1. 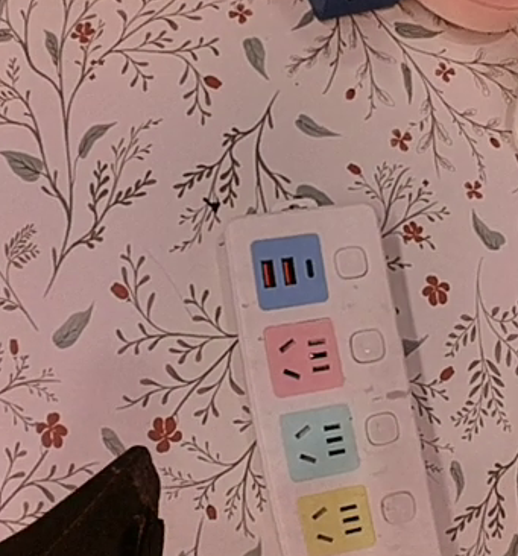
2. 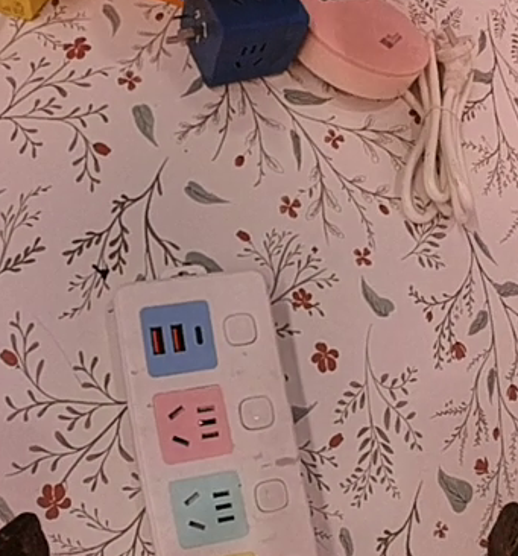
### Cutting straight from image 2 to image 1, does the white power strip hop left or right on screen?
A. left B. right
B

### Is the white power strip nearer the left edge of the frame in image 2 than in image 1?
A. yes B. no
A

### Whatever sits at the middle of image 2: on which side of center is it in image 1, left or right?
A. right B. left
A

